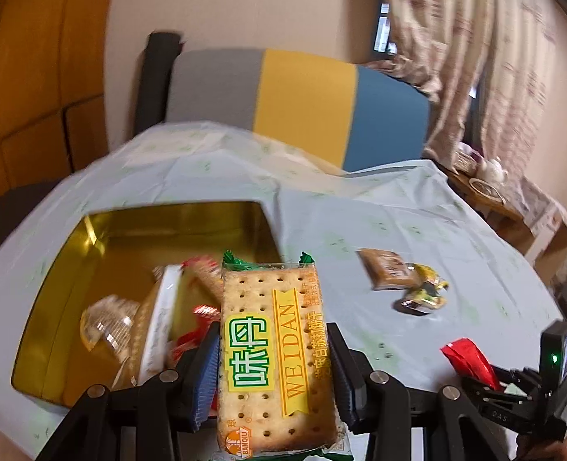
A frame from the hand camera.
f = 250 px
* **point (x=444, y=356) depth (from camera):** 0.25 metres
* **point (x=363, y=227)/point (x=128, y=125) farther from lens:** point (x=128, y=125)
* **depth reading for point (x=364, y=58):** 1.01 metres
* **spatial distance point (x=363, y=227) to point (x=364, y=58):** 1.07 metres
